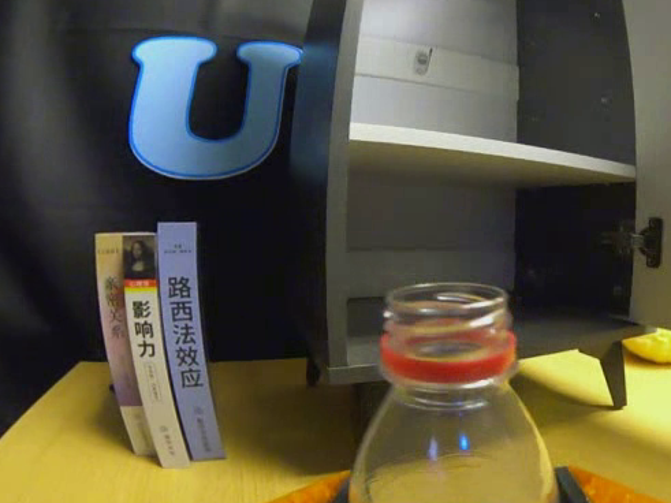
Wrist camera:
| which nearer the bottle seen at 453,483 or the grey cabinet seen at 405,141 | bottle |
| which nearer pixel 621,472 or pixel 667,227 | pixel 621,472 |
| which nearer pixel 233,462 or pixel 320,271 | pixel 320,271 |
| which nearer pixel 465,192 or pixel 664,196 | pixel 664,196 |
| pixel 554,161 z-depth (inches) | 14.3 |
